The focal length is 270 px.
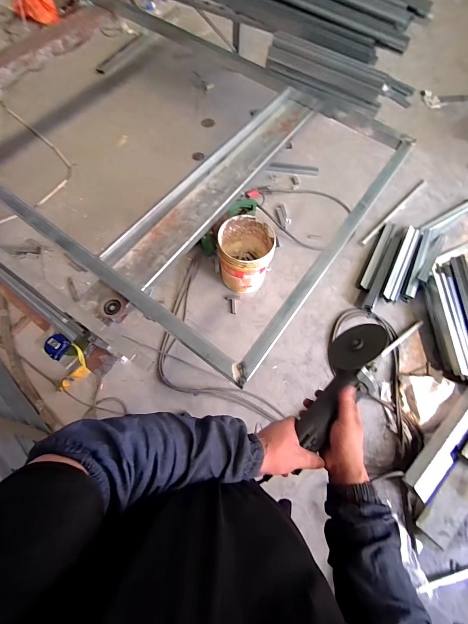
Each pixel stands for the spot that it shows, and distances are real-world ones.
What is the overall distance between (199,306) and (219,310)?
133 mm

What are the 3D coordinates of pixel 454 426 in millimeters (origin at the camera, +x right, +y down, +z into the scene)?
(1154, 599, 1417)

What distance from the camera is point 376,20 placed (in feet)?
5.501

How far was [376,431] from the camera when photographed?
151.1 centimetres

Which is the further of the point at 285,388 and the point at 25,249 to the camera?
the point at 25,249

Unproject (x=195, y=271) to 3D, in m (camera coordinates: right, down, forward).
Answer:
(-0.258, -0.269, 1.797)

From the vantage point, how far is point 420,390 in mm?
1524

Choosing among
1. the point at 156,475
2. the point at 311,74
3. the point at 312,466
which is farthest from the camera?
the point at 311,74

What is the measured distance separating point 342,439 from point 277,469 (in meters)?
0.123

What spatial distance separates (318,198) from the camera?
2.195 metres

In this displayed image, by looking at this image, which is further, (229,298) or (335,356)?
(229,298)

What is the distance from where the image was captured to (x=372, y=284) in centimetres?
178.3

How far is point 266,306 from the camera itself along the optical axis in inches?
69.05

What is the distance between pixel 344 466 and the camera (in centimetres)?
43.8

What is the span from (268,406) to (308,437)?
1045 mm

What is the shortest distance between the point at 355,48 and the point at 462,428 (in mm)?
2346

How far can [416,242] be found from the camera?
193.4 centimetres

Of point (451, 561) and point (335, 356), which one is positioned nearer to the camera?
point (335, 356)

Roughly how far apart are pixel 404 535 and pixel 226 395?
3.565ft

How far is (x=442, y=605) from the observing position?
1266mm

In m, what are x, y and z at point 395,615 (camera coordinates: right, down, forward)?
(0.198, 0.373, 0.332)

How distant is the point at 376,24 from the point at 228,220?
1551mm

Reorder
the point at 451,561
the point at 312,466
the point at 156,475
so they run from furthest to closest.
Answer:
the point at 451,561 → the point at 312,466 → the point at 156,475
